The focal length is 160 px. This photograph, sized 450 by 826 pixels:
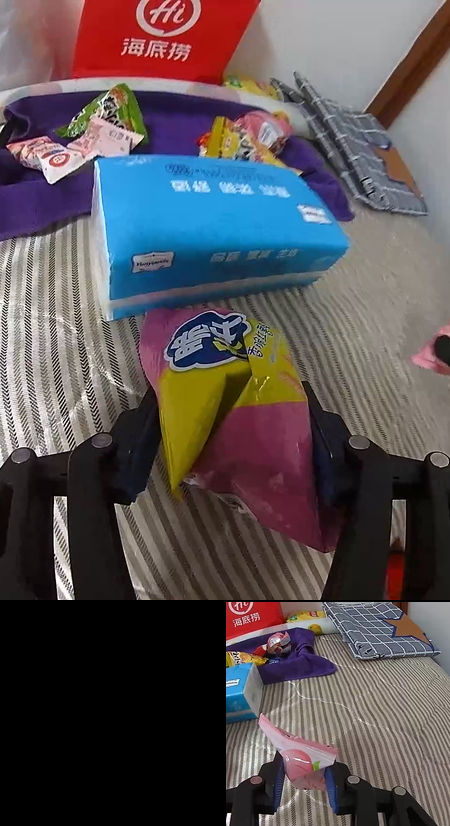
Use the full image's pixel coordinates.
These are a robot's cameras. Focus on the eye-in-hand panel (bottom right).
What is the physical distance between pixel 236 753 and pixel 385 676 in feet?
0.89

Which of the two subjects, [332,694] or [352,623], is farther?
[352,623]

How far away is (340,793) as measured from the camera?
2.95 inches

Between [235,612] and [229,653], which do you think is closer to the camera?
[229,653]

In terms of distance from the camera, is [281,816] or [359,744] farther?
[359,744]

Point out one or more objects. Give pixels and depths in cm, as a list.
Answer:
- small pink peach-candy packet (303, 760): 9.4 cm

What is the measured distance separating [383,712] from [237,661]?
0.26m

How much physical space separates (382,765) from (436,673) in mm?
266

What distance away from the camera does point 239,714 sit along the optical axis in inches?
7.44

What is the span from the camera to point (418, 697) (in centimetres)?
24.3

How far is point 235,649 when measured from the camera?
359 mm

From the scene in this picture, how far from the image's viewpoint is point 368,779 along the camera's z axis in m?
0.16

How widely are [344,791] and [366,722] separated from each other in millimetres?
135

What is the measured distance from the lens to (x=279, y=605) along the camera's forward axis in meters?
0.38

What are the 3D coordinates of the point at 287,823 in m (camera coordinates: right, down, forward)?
(-0.043, 0.108, 0.120)

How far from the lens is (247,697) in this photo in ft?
0.57

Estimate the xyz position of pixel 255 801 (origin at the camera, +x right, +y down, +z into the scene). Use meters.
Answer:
(-0.038, 0.044, 0.061)

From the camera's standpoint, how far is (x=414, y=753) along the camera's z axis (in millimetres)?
174
